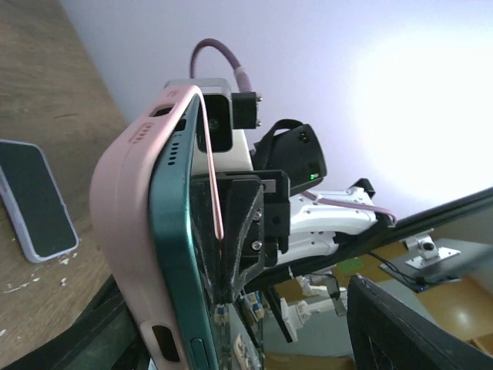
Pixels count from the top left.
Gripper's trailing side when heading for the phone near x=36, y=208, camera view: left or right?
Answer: right
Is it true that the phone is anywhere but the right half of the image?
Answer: yes
